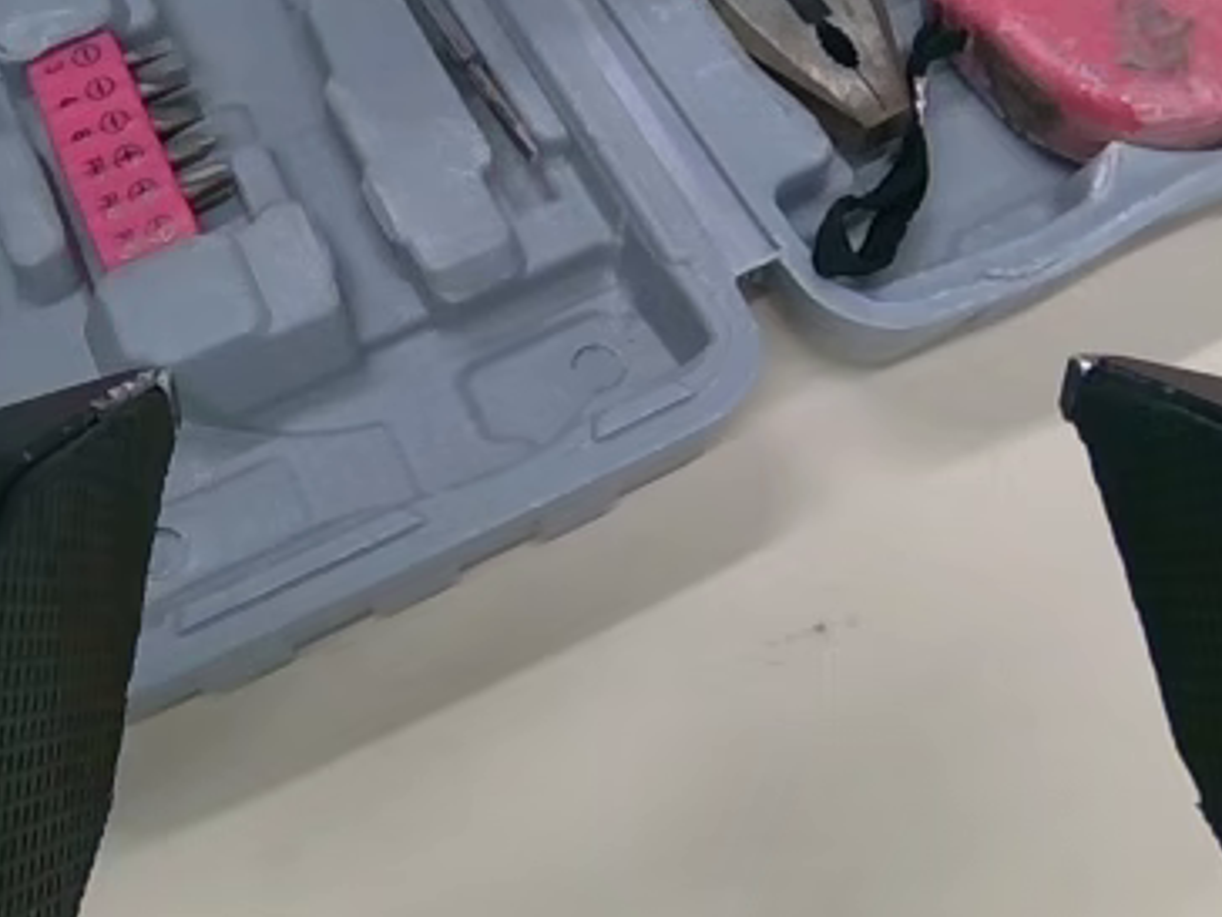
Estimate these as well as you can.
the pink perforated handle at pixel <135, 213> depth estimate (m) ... 0.21
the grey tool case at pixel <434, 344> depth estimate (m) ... 0.20
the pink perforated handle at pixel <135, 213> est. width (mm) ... 15
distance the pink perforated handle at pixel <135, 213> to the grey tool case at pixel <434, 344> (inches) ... 2
